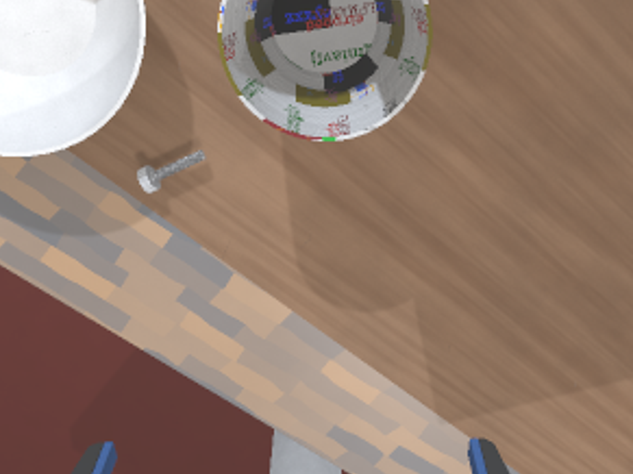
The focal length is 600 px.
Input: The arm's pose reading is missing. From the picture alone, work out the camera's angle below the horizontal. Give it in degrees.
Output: 64
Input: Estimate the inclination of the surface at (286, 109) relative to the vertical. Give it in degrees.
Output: 9
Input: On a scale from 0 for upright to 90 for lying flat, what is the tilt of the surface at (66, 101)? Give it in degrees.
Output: 52
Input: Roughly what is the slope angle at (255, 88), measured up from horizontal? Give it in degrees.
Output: 81
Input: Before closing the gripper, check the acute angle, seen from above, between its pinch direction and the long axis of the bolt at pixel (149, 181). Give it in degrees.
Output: 24
